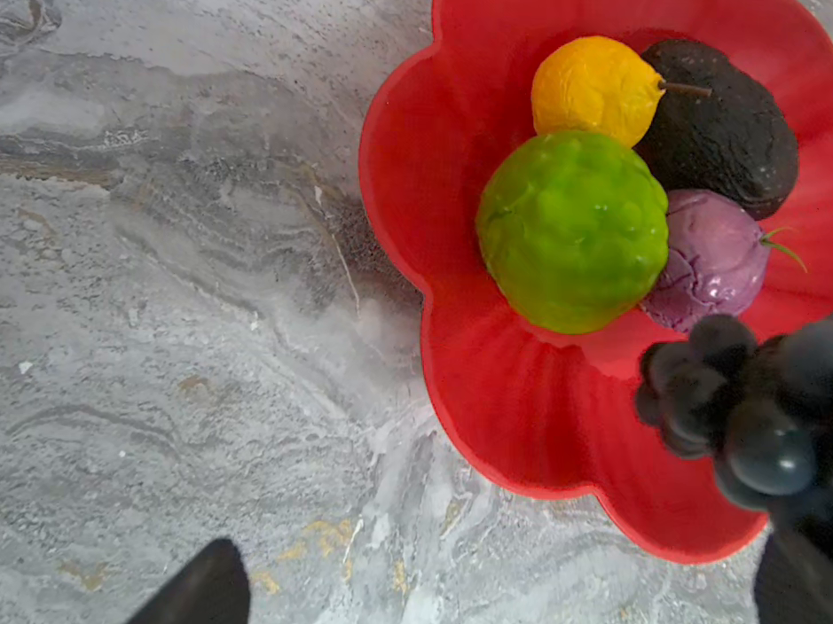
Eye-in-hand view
**Question:** Scanning the picture right to left like Arabic text, which would you reach first, the purple fruit at pixel (710, 281) or the bumpy bright green plastic fruit at pixel (574, 199)? Return JSON.
**Answer:** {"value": "the purple fruit"}

**Question:** To push the purple fruit at pixel (710, 281) off the farther of the photo's left and right edges, which side of it do I poke, right or left? Return JSON.
**Answer:** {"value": "right"}

**Question:** If the bumpy bright green plastic fruit at pixel (574, 199) must leave the photo by the nearest side, which way does it travel, left or right? Return JSON.
**Answer:** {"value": "right"}

